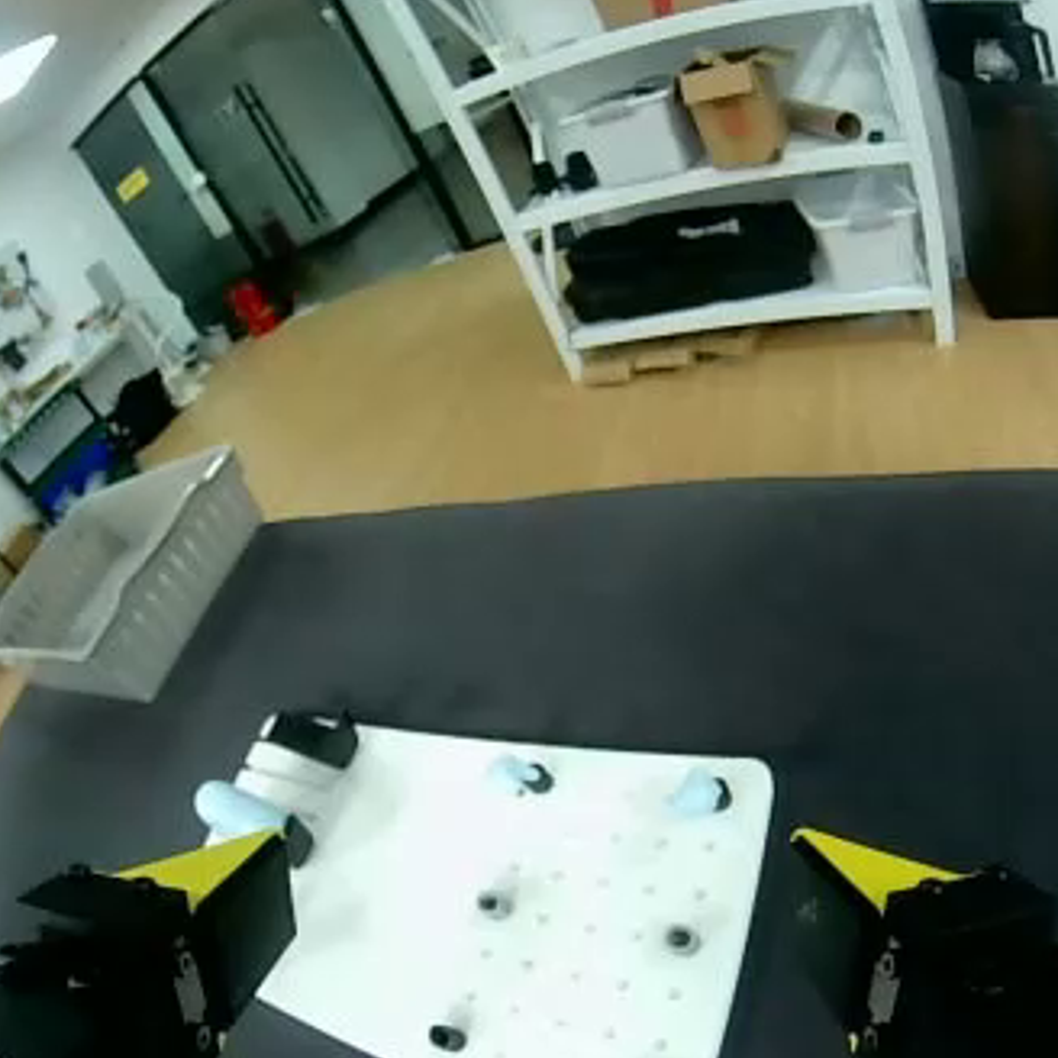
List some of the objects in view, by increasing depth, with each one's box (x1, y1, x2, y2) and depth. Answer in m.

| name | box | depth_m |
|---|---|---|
| brown cardboard box | [681, 52, 787, 168] | 1.215 |
| white metal shelf | [519, 135, 913, 232] | 1.283 |
| white plastic bin | [558, 81, 703, 187] | 1.374 |
| white plastic bin | [797, 177, 923, 294] | 1.462 |
| white metal shelf | [571, 281, 935, 352] | 1.629 |
| black bag | [564, 203, 816, 323] | 1.759 |
| black bag | [110, 371, 177, 452] | 3.696 |

